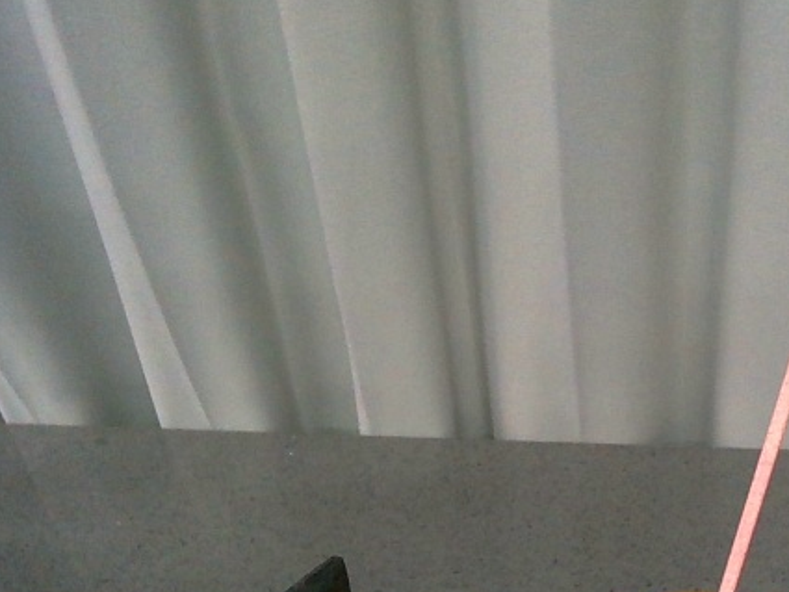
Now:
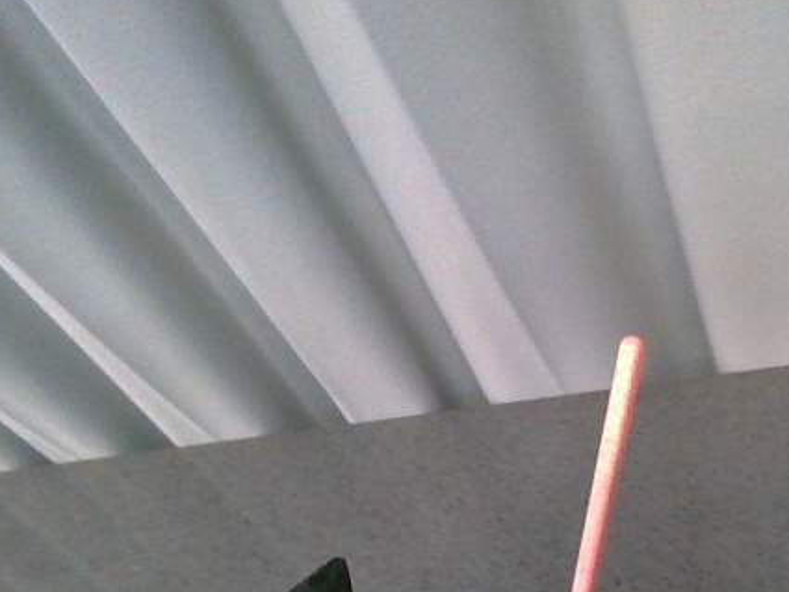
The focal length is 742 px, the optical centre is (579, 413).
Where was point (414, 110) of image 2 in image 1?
[562, 163]
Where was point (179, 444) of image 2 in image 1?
[165, 425]
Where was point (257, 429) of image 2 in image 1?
[261, 424]
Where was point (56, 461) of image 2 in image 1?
[11, 420]
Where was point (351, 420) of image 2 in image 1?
[365, 431]
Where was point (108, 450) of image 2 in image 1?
[77, 418]
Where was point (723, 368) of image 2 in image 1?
[721, 444]
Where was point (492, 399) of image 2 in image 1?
[508, 436]
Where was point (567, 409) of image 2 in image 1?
[586, 453]
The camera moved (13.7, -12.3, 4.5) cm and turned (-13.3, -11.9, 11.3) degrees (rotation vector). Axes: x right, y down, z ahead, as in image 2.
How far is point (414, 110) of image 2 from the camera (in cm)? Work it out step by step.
In image 1: (562, 163)
Lens distortion: small
With the camera's turn undone = (562, 163) rotated by (13.3, 11.9, -11.3) degrees = (650, -59)
Disparity in x = 650 - 414 = 236 px
Pixels from centre = 650 - 579 = 71 px
Depth = (focal length * move right - pixels from centre * move ahead) / disparity = (742 * 13.7 - 71 * 4.5) / 236 = (10165.4 - 319.5) / 236 = 9845.9 / 236 = 41.7 cm
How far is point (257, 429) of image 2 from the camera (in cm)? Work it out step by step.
In image 1: (261, 424)
Lens distortion: small
With the camera's turn undone = (261, 424) rotated by (13.3, 11.9, -11.3) degrees = (418, 300)
Disparity in x = 418 - 257 = 161 px
Pixels from centre = 418 - 579 = -161 px
Depth = (focal length * move right - pixels from centre * move ahead) / disparity = (742 * 13.7 - (-161) * 4.5) / 161 = (10165.4 - (-724.5)) / 161 = 10889.9 / 161 = 67.6 cm
